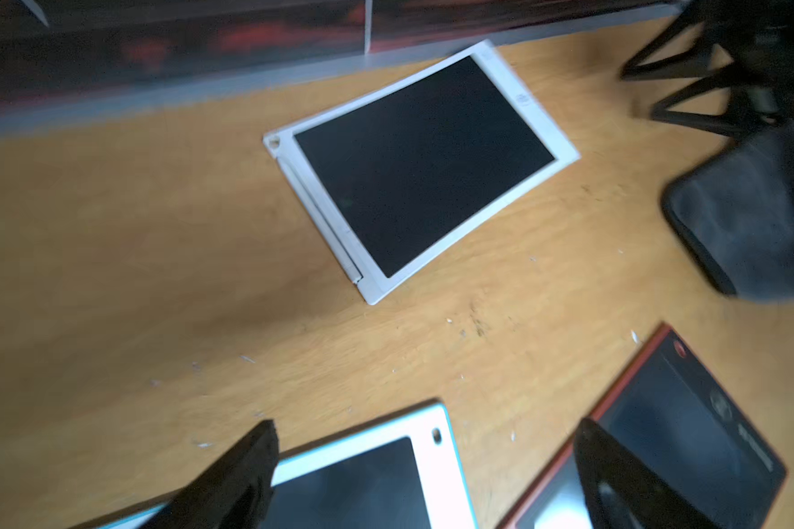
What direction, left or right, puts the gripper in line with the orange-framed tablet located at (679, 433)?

right

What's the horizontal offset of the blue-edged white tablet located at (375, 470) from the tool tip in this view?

left 2.9 centimeters

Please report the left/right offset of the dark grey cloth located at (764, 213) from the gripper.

right 34.5 centimeters

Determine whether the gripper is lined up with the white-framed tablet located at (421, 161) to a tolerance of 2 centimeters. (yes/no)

no

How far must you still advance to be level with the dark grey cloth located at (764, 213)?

~22.8 centimeters

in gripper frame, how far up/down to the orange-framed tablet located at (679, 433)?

down 13.7 centimeters

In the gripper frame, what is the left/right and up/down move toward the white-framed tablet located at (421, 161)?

right 0.2 centimeters, then up 4.0 centimeters

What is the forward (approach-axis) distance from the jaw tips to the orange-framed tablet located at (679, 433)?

~9.6 centimeters

